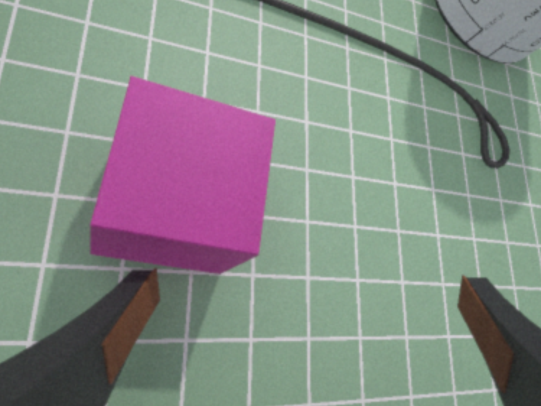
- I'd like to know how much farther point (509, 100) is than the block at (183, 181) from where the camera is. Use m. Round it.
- 0.11 meters
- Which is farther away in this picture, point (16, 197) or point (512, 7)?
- point (512, 7)
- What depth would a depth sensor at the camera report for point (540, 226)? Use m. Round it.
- 0.21 meters
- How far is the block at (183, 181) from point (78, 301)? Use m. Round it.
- 0.05 meters
